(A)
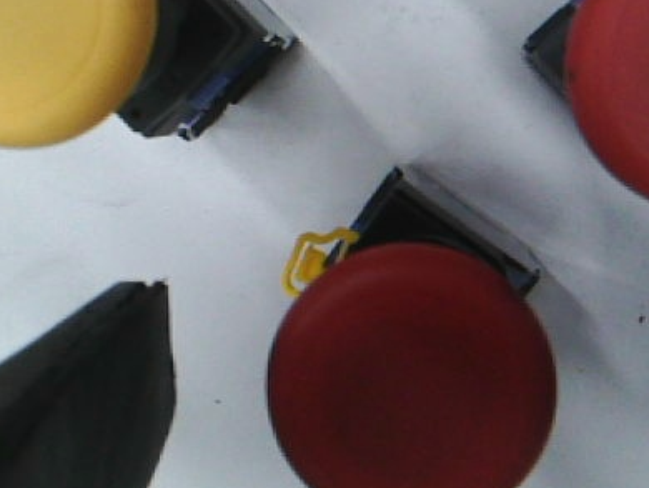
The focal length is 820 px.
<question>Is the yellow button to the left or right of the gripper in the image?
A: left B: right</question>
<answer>A</answer>
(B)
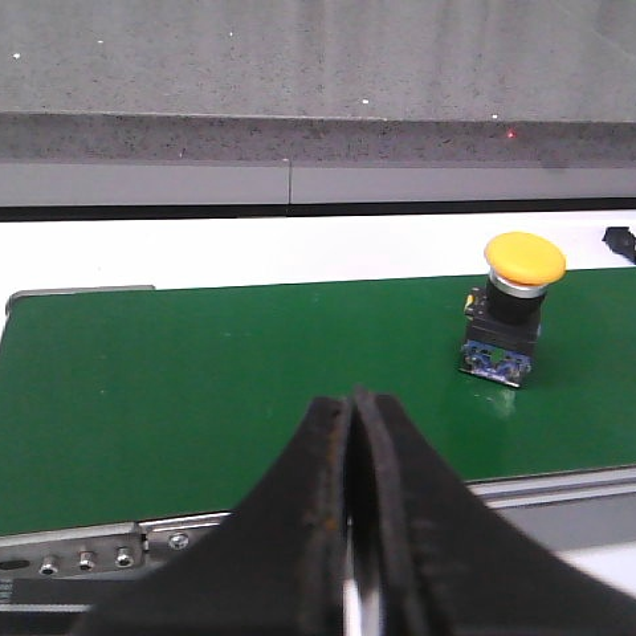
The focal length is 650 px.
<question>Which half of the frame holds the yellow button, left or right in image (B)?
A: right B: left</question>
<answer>A</answer>
